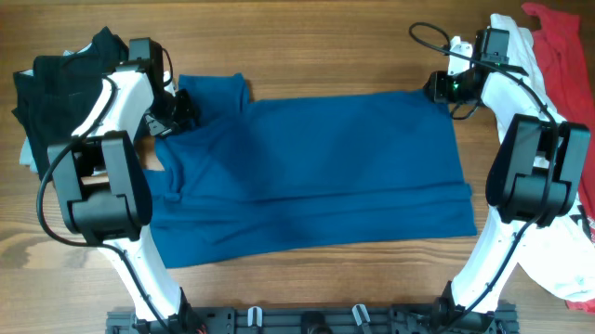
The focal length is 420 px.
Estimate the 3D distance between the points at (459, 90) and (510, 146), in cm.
33.4
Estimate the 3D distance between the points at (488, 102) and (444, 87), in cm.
20.1
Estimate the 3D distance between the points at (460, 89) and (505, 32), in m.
0.130
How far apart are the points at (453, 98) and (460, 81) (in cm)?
4.9
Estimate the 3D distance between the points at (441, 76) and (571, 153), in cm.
39.5
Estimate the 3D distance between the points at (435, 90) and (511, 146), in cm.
37.1
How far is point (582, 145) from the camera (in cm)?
52.7
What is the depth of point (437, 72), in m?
0.880
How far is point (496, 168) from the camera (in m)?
0.573
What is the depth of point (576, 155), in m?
0.529
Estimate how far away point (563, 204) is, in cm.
54.2
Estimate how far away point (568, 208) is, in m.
0.540
